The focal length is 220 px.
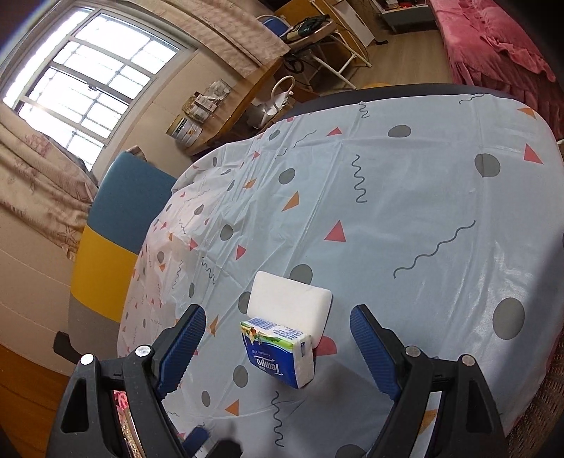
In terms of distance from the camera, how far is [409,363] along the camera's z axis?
0.063m

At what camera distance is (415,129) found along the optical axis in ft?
0.618

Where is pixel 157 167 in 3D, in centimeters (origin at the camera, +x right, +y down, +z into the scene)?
(-66.5, -43.8, 101.7)

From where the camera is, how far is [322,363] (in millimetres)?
176

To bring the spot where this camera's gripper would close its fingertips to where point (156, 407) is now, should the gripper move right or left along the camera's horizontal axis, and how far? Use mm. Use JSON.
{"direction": "left", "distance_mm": 37}

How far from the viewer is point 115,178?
2.363 feet

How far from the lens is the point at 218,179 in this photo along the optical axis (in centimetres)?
51.4

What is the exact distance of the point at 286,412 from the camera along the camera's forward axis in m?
0.175

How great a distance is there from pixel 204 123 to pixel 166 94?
327 mm

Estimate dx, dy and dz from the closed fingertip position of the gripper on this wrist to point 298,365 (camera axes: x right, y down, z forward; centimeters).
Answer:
(1.7, 6.3, 3.1)

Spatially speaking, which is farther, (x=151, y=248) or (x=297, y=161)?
(x=151, y=248)

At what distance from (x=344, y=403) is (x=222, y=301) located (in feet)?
0.759

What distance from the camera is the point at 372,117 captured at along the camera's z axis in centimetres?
24.2

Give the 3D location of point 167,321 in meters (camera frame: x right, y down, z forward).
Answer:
(-0.241, 0.166, 0.414)

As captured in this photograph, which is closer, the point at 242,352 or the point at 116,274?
the point at 242,352

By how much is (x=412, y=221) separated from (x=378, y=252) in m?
0.043

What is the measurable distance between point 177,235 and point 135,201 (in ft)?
1.708

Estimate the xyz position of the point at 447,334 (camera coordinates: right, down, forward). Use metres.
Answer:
(0.124, 0.065, 0.112)

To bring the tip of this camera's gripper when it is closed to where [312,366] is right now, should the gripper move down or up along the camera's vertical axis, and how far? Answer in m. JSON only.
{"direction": "down", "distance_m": 0.071}

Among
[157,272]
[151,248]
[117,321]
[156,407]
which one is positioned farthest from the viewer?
[117,321]

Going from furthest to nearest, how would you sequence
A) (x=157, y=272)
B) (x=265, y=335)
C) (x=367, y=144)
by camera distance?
(x=157, y=272), (x=367, y=144), (x=265, y=335)

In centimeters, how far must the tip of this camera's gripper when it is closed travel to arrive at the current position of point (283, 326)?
7.3

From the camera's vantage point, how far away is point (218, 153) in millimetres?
586

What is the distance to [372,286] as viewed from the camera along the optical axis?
17.4cm

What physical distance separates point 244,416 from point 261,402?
1.55 inches

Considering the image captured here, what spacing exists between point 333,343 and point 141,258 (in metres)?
0.782

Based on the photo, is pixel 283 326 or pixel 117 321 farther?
pixel 117 321
